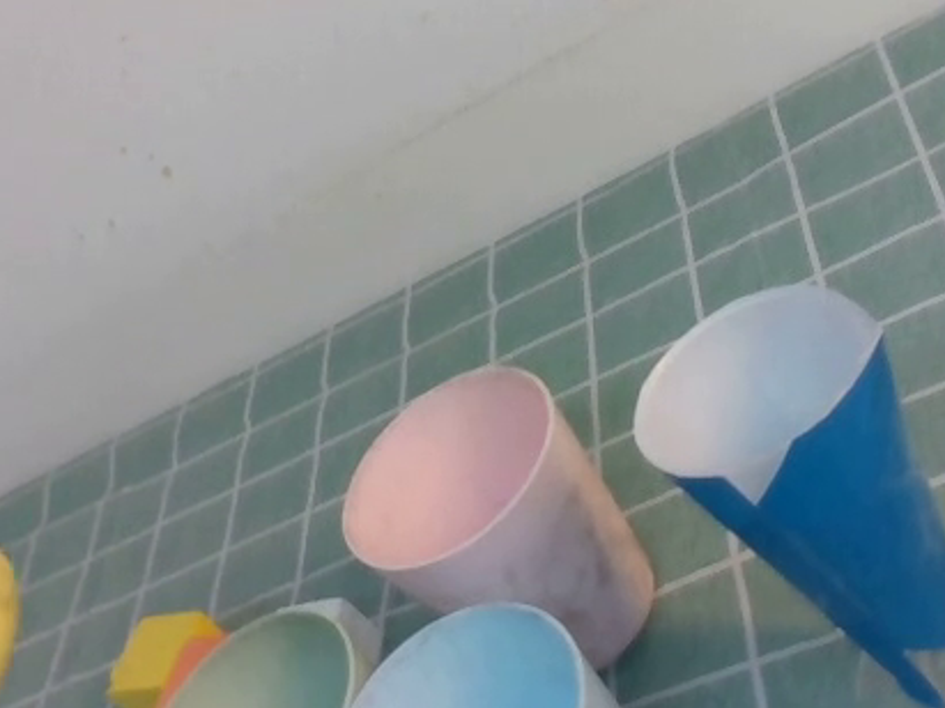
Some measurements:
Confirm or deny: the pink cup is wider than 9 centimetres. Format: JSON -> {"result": false}
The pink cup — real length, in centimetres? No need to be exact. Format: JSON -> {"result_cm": 10}
